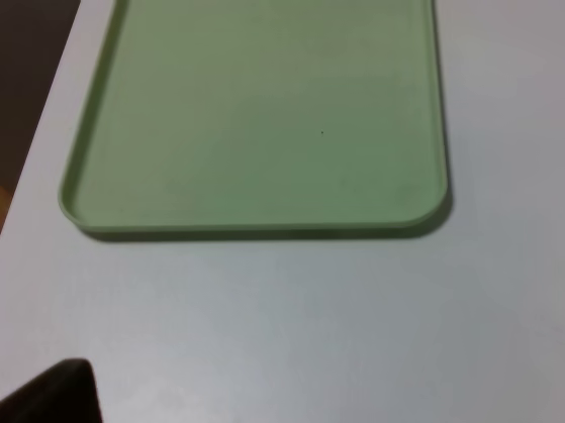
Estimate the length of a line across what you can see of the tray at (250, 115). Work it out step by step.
Real size ≈ 24.3 cm
Opposite edges: (83, 117), (441, 117)
Size in the image = 441 - 83 = 358 px
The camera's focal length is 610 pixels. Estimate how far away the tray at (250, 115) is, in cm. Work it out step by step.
Distance from the camera = focal length × real size / size in the image = 610 × 24.3 / 358 = 41.4 cm
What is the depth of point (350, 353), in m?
0.340
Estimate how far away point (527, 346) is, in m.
0.340
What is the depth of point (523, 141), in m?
0.402
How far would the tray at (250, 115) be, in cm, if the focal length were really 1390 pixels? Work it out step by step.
Distance from the camera = focal length × real size / size in the image = 1390 × 24.3 / 358 = 94.3 cm
